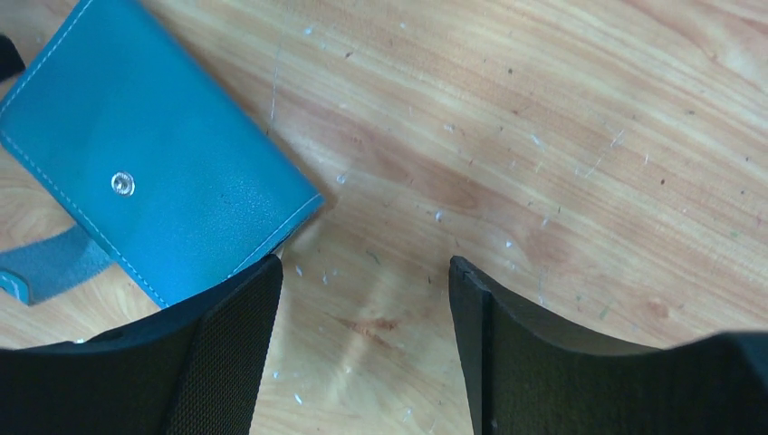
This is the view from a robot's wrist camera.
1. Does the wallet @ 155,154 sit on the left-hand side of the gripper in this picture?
Yes
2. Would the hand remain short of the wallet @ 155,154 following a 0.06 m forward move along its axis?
No
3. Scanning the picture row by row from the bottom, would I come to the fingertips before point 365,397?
No
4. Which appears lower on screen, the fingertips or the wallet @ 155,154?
The fingertips
